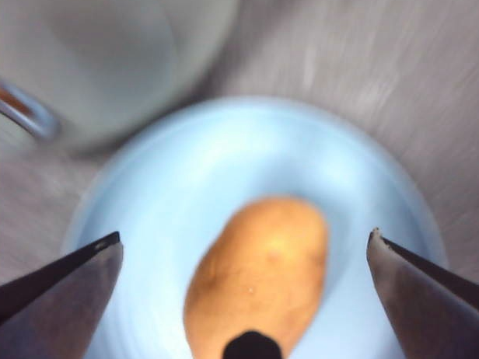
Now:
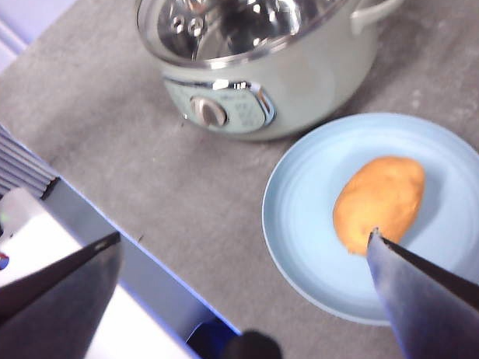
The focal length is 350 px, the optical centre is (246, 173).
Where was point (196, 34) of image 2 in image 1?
out of view
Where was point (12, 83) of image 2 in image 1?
out of view
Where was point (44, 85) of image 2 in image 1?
out of view
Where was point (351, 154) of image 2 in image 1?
[215, 171]
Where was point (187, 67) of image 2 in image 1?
out of view
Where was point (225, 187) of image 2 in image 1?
[6, 241]
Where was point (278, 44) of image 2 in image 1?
out of view
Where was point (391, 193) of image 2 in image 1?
[277, 294]
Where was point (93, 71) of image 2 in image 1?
out of view
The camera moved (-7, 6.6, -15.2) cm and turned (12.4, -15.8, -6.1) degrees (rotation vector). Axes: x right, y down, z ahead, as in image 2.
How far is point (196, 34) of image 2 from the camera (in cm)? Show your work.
Same point in image 1: out of view, so can't triangulate
Estimated depth ≈ 41.8 cm
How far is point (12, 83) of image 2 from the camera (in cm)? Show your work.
Same point in image 1: out of view, so can't triangulate
Estimated depth ≈ 66.2 cm
